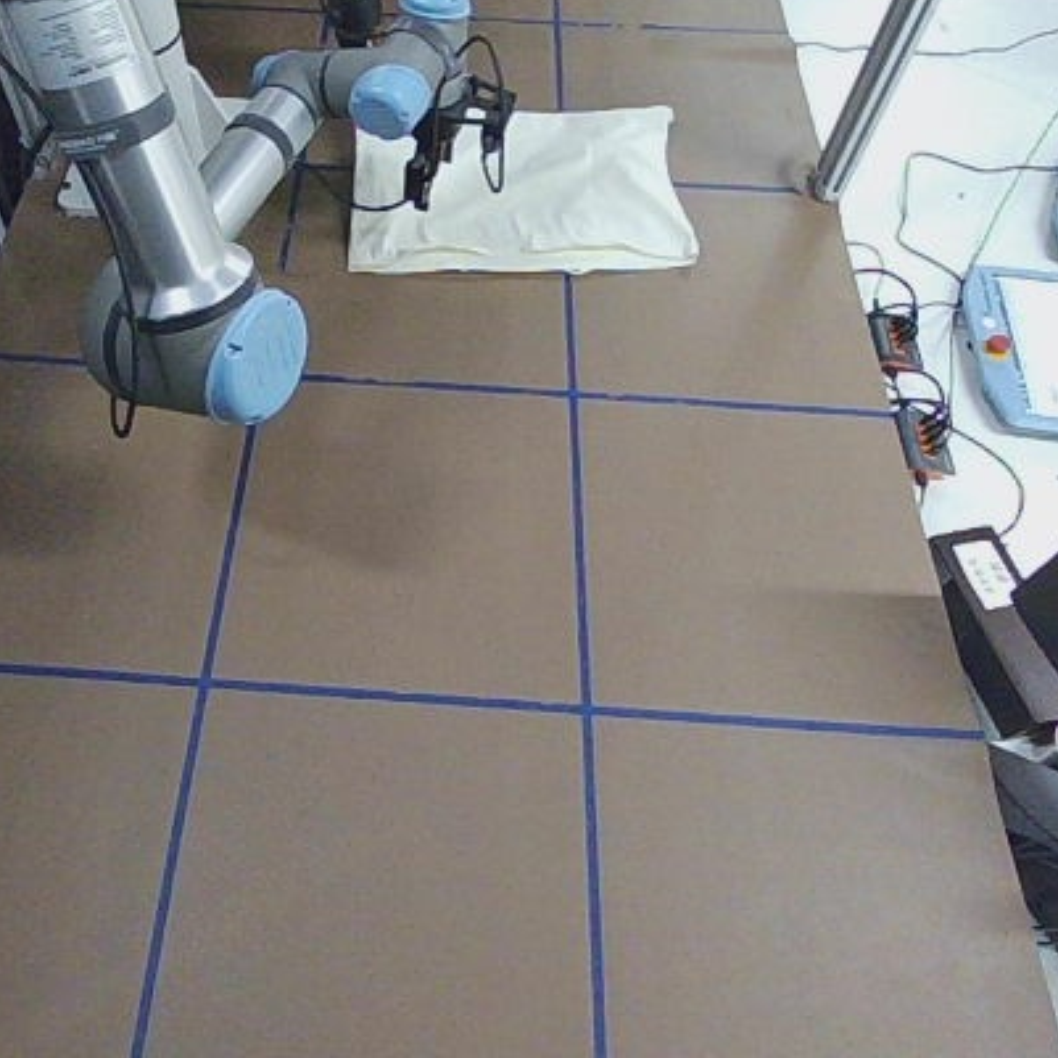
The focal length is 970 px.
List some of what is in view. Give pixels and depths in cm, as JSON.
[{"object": "black power strip", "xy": [924, 428], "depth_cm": 128.3}]
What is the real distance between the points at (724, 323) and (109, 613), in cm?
85.9
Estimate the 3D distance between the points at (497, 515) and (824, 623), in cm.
37.1
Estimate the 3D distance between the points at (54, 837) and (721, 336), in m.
0.98
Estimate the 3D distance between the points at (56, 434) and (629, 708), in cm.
73.9
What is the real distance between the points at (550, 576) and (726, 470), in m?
0.27
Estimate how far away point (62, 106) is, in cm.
69.2
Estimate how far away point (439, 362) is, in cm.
126.2
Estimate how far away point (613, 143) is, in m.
1.46
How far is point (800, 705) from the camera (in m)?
1.01
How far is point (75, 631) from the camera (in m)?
1.05
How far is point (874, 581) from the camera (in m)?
1.09
